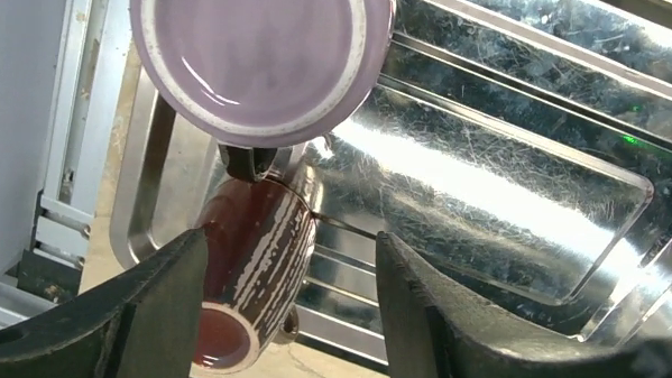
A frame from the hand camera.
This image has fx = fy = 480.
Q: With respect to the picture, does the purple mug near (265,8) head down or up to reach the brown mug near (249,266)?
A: Down
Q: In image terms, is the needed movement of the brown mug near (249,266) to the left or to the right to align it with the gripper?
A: Right
